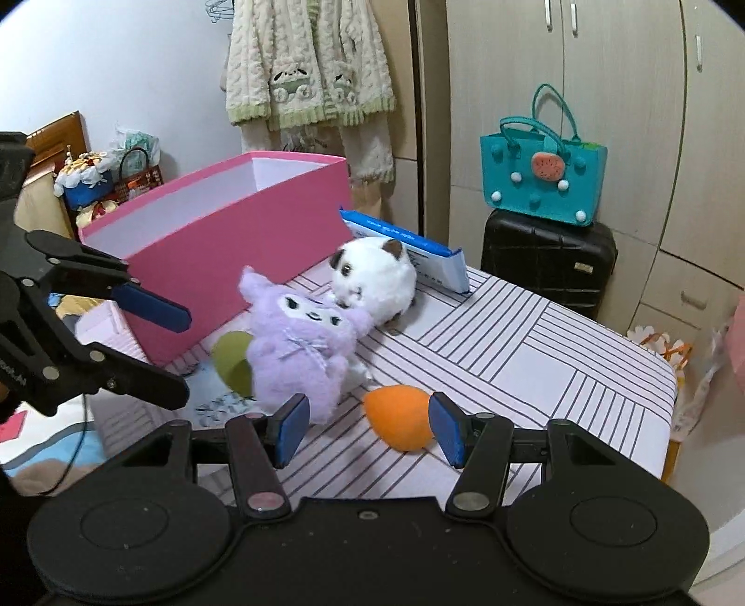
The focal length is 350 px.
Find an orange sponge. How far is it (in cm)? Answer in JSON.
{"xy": [396, 411], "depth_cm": 19.8}
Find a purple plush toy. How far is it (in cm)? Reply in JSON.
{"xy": [301, 348], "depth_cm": 20.5}
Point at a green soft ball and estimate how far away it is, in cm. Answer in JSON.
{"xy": [228, 352], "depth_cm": 21.6}
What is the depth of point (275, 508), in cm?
5.4
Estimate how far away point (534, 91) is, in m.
0.72
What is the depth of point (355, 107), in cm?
103.5
